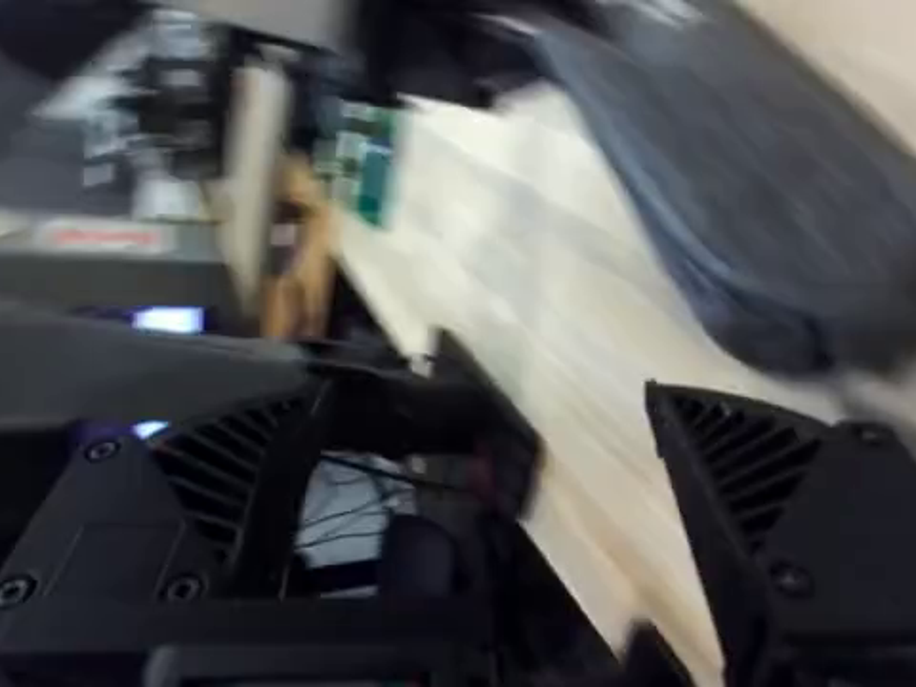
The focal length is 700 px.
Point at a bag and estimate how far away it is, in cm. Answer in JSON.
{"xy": [760, 210], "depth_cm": 22.9}
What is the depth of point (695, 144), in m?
0.250
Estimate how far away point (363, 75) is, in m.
0.354
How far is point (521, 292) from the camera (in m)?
0.512
